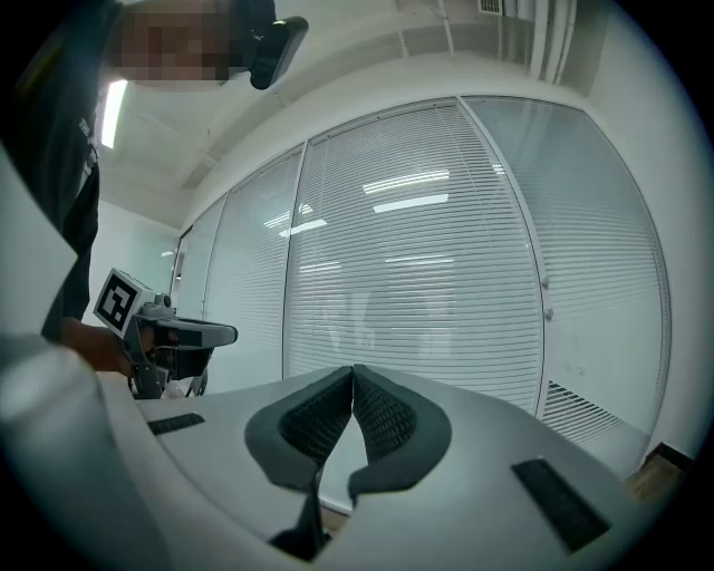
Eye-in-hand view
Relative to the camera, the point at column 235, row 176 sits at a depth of 155.2 cm.
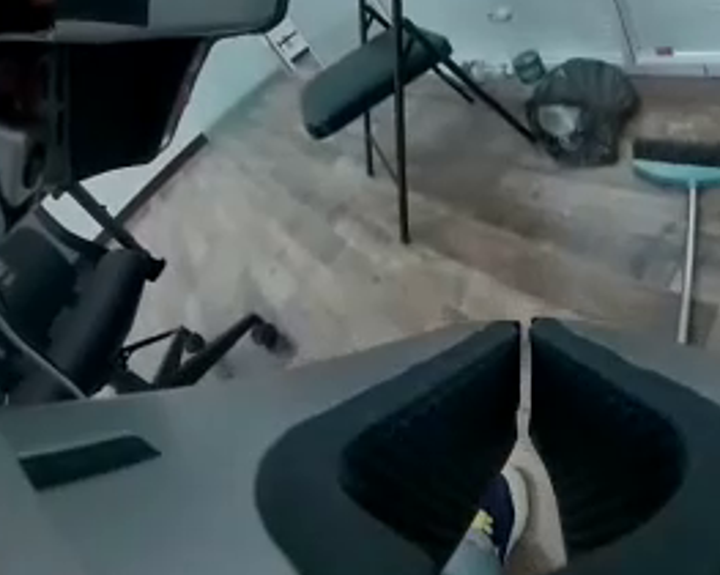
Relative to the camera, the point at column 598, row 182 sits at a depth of 82.0 cm.
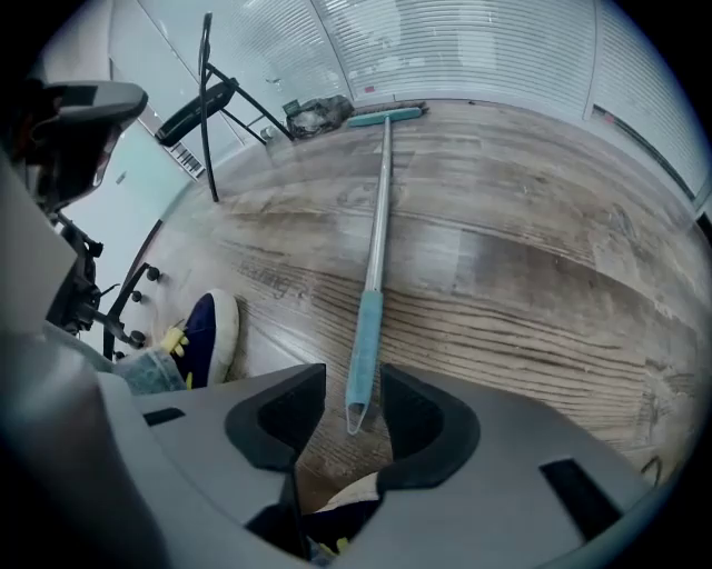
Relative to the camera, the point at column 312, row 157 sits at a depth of 40.8 cm.
